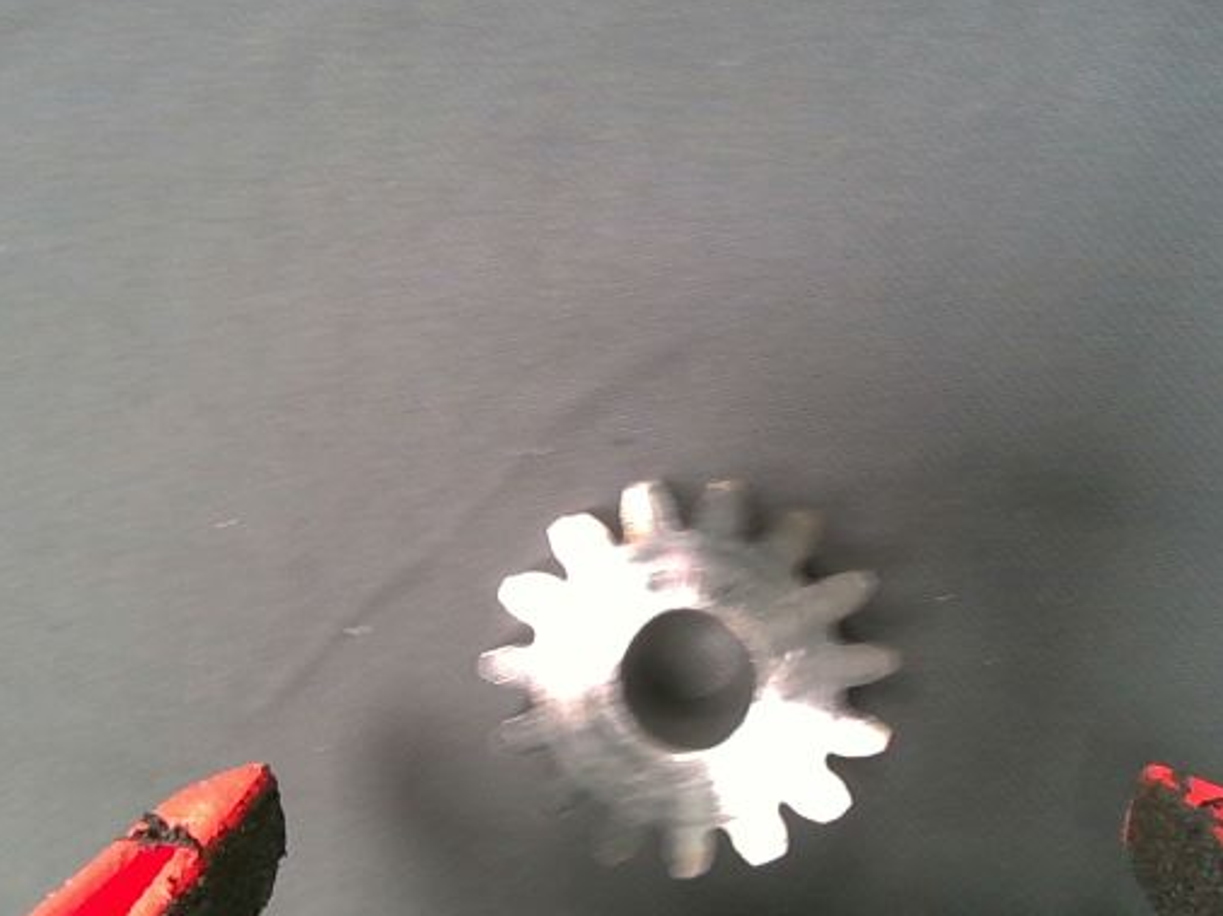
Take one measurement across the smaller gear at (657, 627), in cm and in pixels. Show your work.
Real size ≈ 3.9 cm
Opposite edges: (561, 519), (830, 821)
Size in pixels = √((830 − 561)² + (821 − 519)²) = 404 px
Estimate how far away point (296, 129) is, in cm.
11.4
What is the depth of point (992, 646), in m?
0.109
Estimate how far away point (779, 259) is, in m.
0.108
